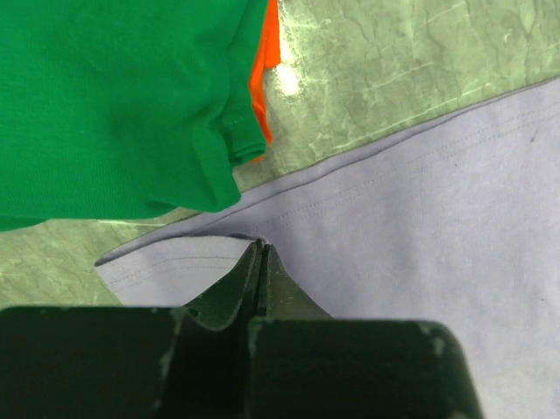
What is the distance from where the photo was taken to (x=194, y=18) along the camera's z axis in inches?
4.20

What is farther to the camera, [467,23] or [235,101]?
[467,23]

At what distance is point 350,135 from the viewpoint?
184 millimetres

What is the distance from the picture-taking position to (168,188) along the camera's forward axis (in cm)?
11.8

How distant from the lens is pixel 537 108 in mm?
188

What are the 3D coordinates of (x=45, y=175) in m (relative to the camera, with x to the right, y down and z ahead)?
(-0.068, -0.010, 0.098)

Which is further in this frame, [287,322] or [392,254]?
[392,254]

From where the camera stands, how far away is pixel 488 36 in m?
0.173

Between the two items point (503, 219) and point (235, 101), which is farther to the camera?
point (503, 219)

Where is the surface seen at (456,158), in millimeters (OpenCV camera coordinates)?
(100, -29, 194)

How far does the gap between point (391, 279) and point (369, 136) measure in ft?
0.307

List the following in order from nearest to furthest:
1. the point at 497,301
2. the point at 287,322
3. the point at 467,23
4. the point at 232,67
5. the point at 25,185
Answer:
the point at 287,322, the point at 25,185, the point at 232,67, the point at 467,23, the point at 497,301

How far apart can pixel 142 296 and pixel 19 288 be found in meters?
0.070

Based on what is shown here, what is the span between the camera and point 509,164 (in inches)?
7.82

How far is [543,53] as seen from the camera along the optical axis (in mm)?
179

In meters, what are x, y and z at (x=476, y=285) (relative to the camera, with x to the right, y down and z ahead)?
(0.131, 0.051, 0.228)

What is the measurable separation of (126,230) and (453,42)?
19.9cm

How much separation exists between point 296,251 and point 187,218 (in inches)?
2.61

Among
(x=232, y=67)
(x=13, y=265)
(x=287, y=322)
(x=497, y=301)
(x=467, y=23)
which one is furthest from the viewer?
(x=497, y=301)

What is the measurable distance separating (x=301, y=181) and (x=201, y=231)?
0.064 meters

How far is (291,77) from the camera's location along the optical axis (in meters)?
0.171

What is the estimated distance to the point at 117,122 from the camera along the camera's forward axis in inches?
4.01

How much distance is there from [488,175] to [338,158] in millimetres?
91
